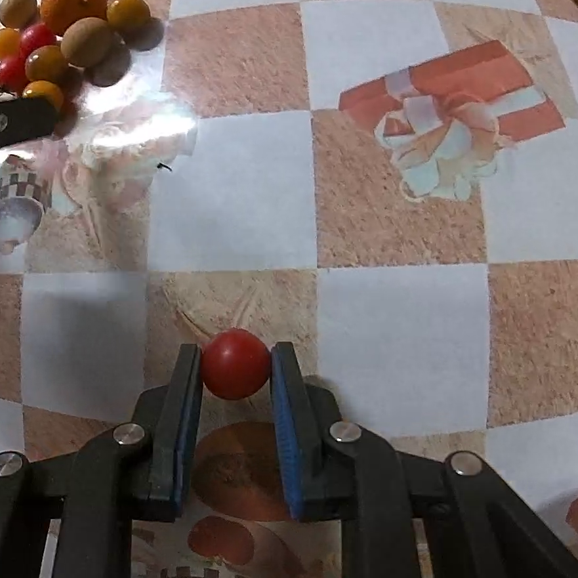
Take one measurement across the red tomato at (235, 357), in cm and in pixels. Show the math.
Physical size ≈ 2.2 cm
Endpoints: (235, 328), (235, 401)
Size in pixels = 401 - 328 = 73 px
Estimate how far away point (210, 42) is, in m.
0.170
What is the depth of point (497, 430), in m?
0.118
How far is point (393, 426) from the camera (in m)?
0.128
